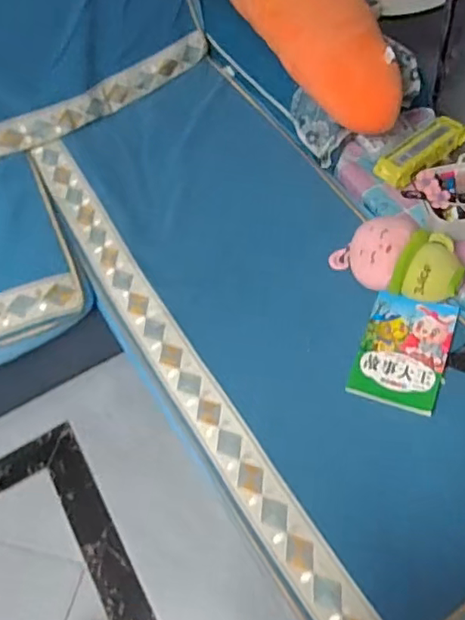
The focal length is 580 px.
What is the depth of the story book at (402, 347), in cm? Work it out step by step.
Endpoints: (417, 301), (385, 404)
Physical size: about 22.3 cm
Size in the image = sqrt((417 - 385)^2 + (404 - 301)^2) = 108 px
Depth = focal length * physical size / size in the image = 580 * 22.3 / 108 = 119.8 cm
